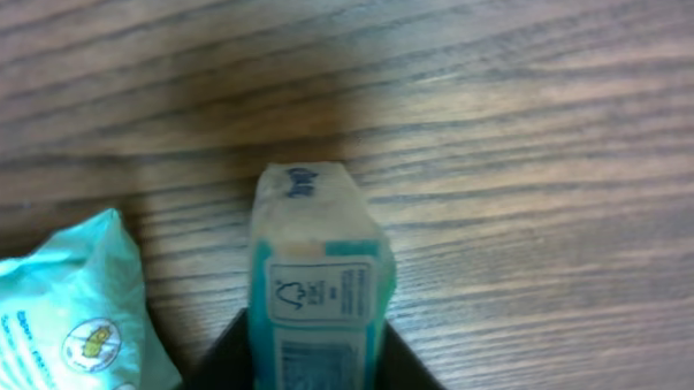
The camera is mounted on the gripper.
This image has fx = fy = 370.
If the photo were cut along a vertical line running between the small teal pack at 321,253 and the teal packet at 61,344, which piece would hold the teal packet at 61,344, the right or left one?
left
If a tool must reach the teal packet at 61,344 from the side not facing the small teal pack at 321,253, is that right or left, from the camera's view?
left
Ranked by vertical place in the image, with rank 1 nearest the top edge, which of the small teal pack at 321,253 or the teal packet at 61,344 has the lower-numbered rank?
the small teal pack
